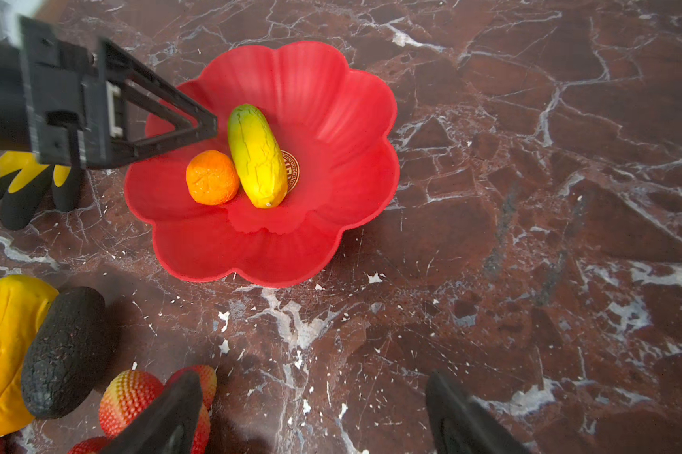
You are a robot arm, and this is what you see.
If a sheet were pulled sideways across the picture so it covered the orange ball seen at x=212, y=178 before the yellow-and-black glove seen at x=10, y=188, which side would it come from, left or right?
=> right
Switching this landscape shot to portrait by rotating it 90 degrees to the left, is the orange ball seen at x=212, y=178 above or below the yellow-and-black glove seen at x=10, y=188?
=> above
